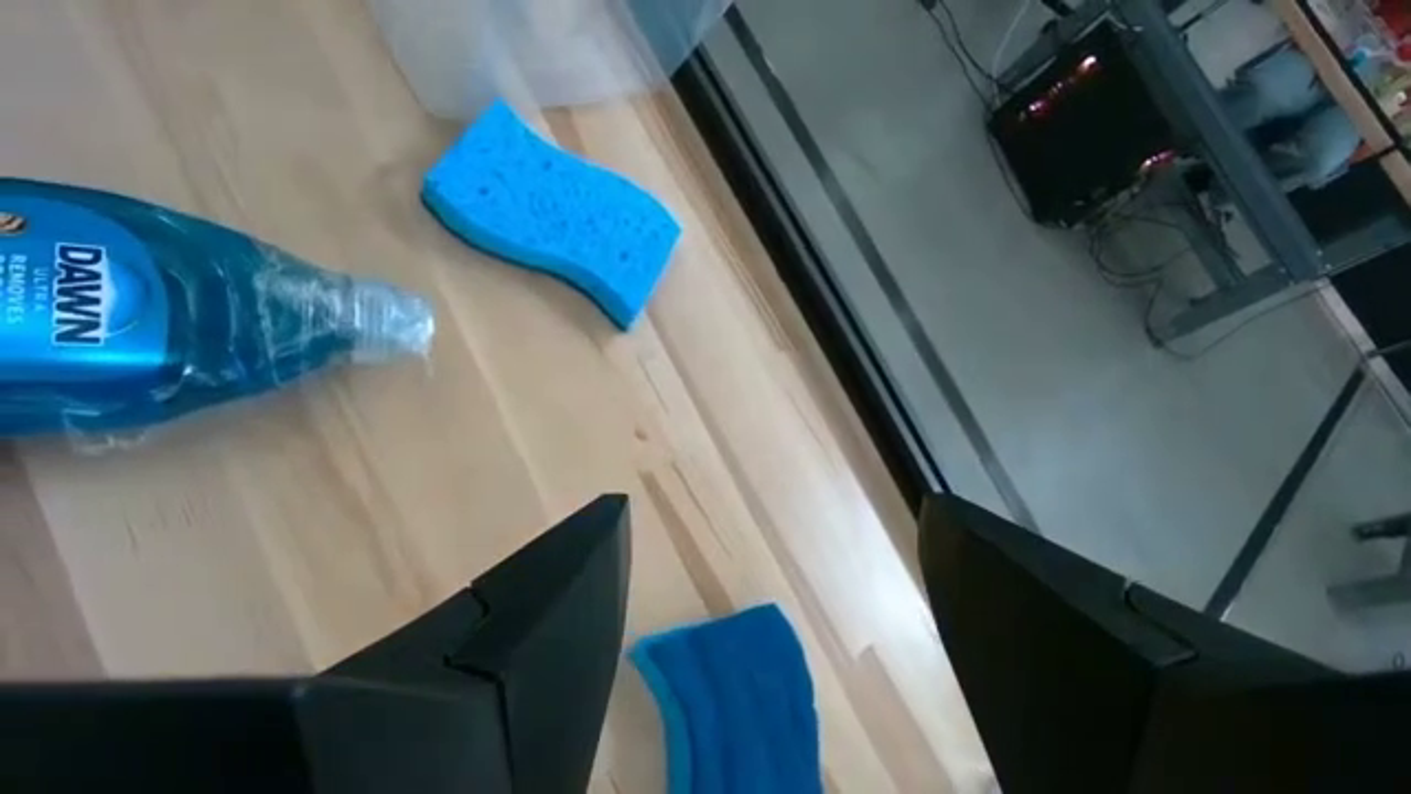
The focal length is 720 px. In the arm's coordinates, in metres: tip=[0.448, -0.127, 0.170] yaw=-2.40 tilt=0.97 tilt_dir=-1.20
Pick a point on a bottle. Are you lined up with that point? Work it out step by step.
Bottle: at (153, 309)
Going straight down, the gripper lands at: (509, 680)
Gap right in the picture ≈ -0.123 m
Gap up in the picture ≈ 0.082 m
Picture right, in the arm's axes = (cos(yaw), sin(yaw)) = (cos(-2.40), sin(-2.40)) = (-0.737, -0.675)
Picture up, in the arm's axes = (-sin(yaw), cos(yaw)) = (0.675, -0.737)
Move = gap right × picture right + gap up × picture up = -0.123 × (-0.737, -0.675) + 0.082 × (0.675, -0.737) = (0.146, 0.023) m
Target = tip + move = (0.448, -0.127) + (0.146, 0.023) = (0.594, -0.104) m
Length of the move = √(0.146² + 0.023²) = 0.148 m
Lined up (within 0.02 m)? 0.148 ≥ 0.02, so no
